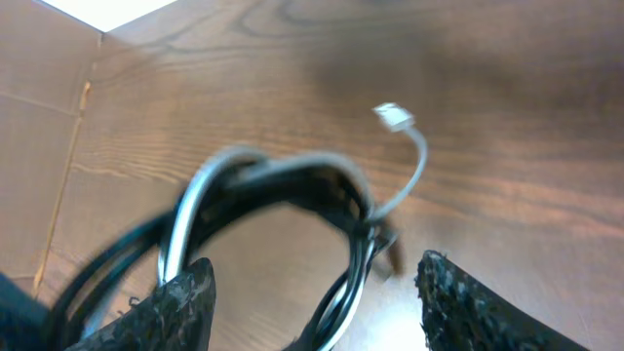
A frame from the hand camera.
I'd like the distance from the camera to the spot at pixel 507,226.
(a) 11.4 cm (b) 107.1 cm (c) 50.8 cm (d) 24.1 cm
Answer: d
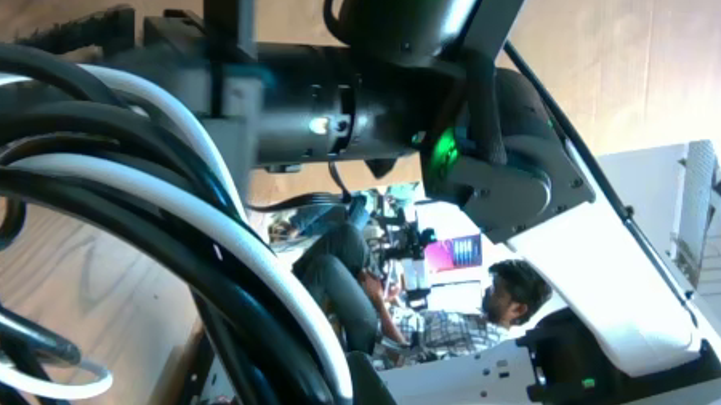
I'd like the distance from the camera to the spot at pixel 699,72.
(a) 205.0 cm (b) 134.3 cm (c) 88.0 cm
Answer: c
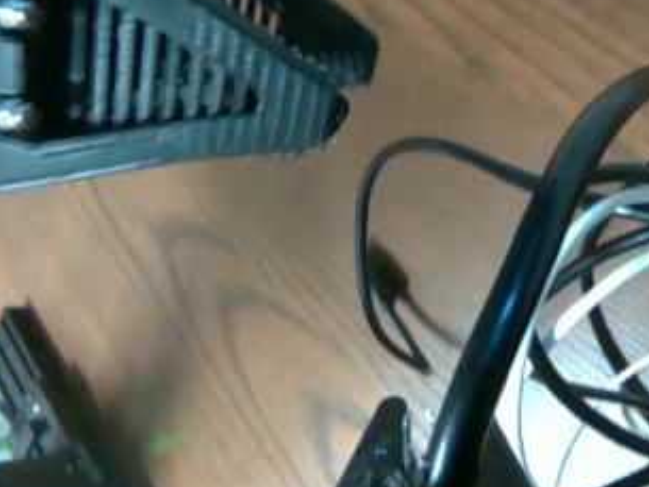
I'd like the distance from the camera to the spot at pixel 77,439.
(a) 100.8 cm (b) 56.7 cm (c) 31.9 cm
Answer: b
